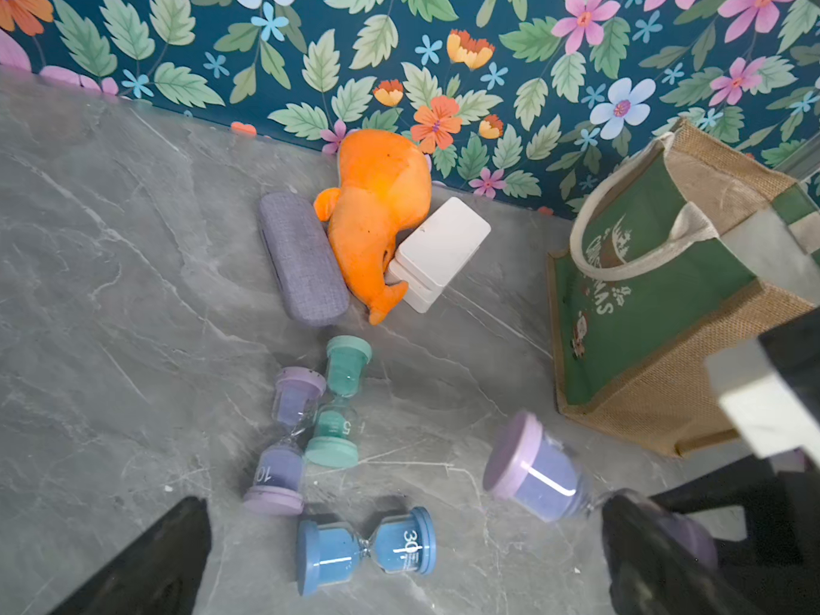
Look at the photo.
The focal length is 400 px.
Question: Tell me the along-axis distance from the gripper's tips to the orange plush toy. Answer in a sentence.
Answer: The forward distance from the fingertips along the tool axis to the orange plush toy is 368 mm.

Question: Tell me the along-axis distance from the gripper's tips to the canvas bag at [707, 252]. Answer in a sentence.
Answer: The forward distance from the fingertips along the tool axis to the canvas bag is 249 mm.

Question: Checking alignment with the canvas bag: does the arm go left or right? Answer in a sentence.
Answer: In this image, the canvas bag sits on the gripper's right.

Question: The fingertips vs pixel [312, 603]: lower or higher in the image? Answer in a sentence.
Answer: The fingertips are higher in the image.

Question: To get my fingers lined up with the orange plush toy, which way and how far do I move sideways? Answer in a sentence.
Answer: The side offset from the fingertips to the orange plush toy works out to 38 mm to the left.

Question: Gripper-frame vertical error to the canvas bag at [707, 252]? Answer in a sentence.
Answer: The up/down offset of the canvas bag at [707, 252] from the tool axis, in the end effector's frame, is 39 mm down.

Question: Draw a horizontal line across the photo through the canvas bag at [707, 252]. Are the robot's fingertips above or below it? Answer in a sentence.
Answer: In the photo, the robot's fingertips are below the canvas bag at [707, 252].

